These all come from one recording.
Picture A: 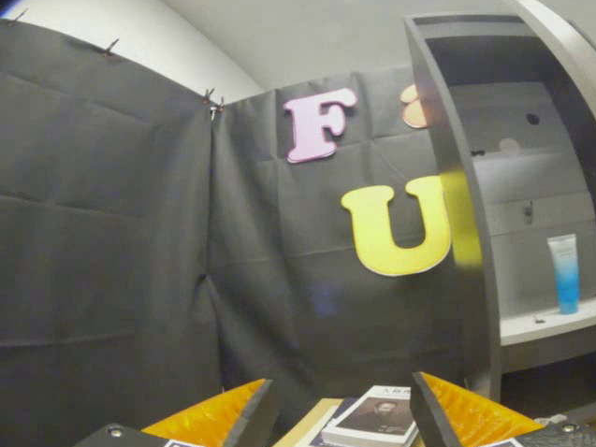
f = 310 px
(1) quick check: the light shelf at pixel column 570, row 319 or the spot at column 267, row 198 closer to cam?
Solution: the light shelf at pixel column 570, row 319
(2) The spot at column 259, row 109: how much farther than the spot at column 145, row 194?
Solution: around 0.31 m
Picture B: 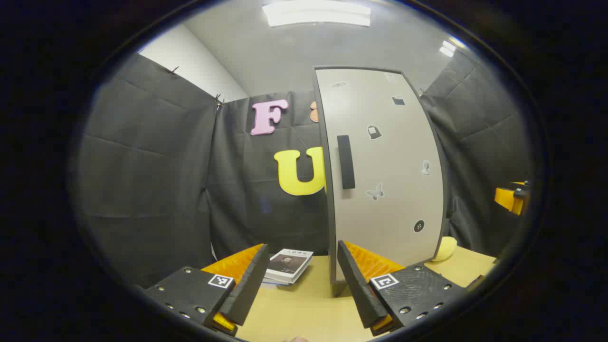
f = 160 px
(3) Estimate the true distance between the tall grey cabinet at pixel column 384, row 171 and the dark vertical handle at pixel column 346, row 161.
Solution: around 0.12 m
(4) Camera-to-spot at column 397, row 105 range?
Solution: around 0.38 m
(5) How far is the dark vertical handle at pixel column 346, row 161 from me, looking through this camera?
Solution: around 0.35 m
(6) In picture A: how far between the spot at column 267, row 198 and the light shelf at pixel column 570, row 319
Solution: around 0.97 m
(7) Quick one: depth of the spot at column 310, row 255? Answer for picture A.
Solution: around 0.97 m
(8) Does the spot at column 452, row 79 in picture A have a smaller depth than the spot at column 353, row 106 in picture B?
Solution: no
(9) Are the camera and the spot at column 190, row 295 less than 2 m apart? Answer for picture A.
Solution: yes
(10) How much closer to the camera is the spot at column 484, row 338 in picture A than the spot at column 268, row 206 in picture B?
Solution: 0.58 m
